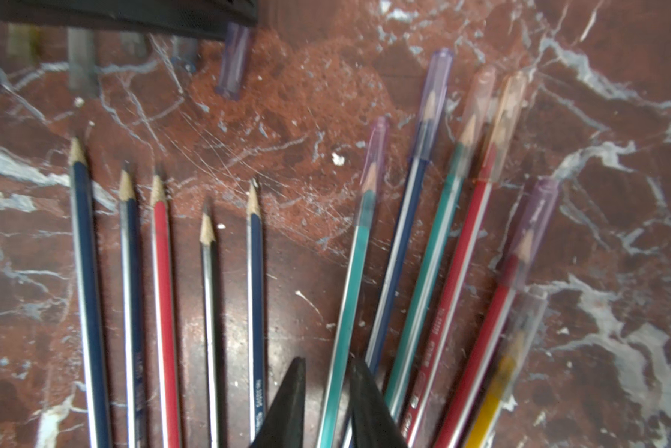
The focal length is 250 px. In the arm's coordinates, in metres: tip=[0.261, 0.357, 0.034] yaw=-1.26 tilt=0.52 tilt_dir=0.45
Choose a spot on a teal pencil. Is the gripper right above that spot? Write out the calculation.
Teal pencil: at (377, 140)
Where the gripper would land: (331, 345)
Gap right in the image ≈ 0.022 m
Gap up in the image ≈ 0.089 m
Image right, in the arm's axes = (cos(yaw), sin(yaw)) = (cos(-1.26), sin(-1.26)) = (0.306, -0.952)
Image up, in the arm's axes = (-sin(yaw), cos(yaw)) = (0.952, 0.306)
Move = gap right · image right + gap up · image up = 0.022 · (0.306, -0.952) + 0.089 · (0.952, 0.306) = (0.091, 0.006) m
Goal = tip + move = (0.261, 0.357) + (0.091, 0.006) = (0.352, 0.363) m
Length of the move = √(0.091² + 0.006²) = 0.091 m
Lined up (within 0.02 m)? 0.091 ≥ 0.02, so no
